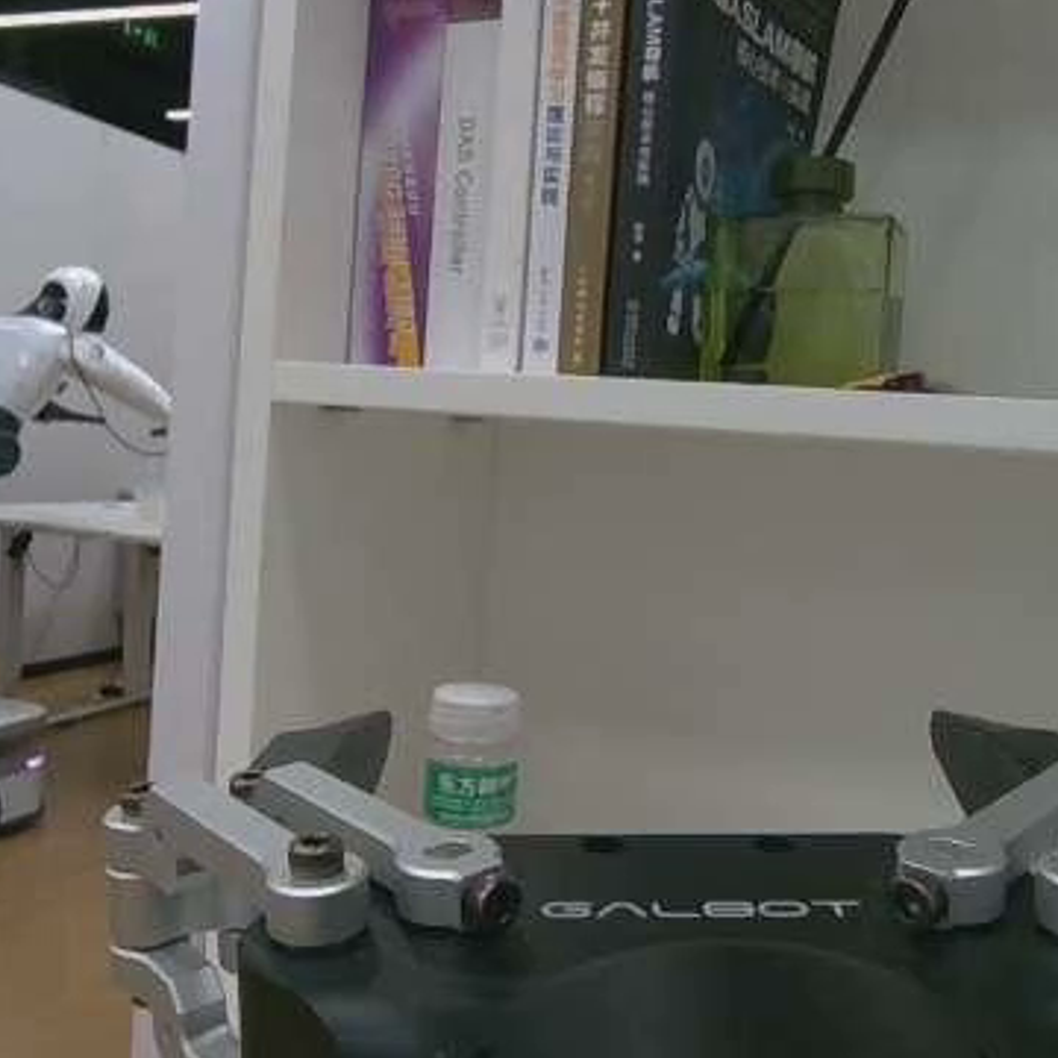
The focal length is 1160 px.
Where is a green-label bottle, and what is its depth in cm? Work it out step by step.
Position in the image: (474, 756)
Opposite edges: (430, 756), (518, 756)
Size in pixels = 518 - 430 = 88 px
Actual size ≈ 3.9 cm
Depth = focal length · actual size / size in pixels = 1160 · 3.9 / 88 = 51.4 cm
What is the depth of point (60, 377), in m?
2.942
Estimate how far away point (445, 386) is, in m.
0.500
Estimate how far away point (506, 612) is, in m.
0.737
